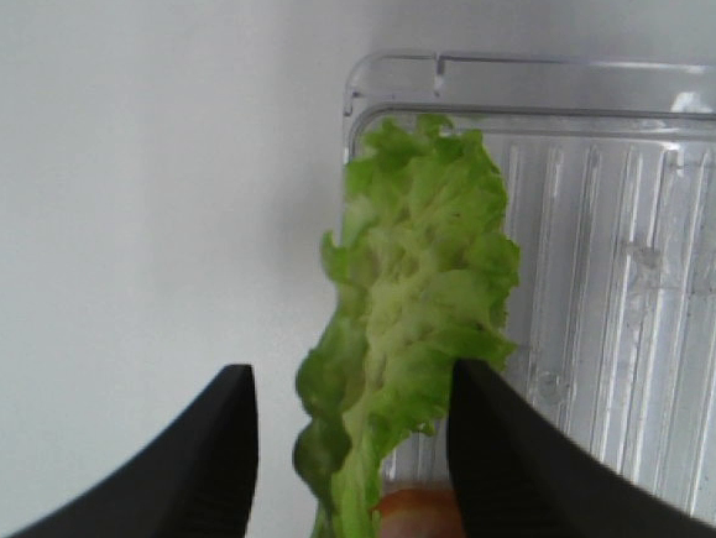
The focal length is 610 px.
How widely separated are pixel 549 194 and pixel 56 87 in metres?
0.149

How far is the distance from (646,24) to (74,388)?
0.675 ft

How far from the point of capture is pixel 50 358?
0.196 m

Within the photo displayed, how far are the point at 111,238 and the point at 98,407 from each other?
57 mm

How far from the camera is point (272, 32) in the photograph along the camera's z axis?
17.3 cm

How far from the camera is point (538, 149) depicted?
0.593 feet

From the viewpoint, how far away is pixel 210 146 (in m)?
0.181

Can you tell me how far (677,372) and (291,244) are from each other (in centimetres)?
12.8

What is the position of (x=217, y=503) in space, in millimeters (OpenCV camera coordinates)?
(-23, 38, 100)

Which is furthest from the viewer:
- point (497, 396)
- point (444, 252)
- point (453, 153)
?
point (444, 252)

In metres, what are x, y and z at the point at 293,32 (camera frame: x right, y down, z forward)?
(-0.018, -0.068, 0.173)

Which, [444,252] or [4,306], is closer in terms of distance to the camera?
[444,252]

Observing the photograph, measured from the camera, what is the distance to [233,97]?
0.178 m

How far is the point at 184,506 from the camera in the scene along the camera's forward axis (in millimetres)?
83

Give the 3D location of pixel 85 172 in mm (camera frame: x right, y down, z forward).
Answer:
(-82, -29, 182)

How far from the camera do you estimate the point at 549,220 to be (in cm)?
18.6

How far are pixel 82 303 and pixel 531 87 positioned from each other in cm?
15.2

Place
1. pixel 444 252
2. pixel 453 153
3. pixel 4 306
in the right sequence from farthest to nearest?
pixel 4 306
pixel 444 252
pixel 453 153

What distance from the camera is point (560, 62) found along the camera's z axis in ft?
0.576

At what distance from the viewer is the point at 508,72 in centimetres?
17.6

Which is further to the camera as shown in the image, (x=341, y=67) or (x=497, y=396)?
(x=341, y=67)

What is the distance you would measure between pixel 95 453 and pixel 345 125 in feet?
0.441
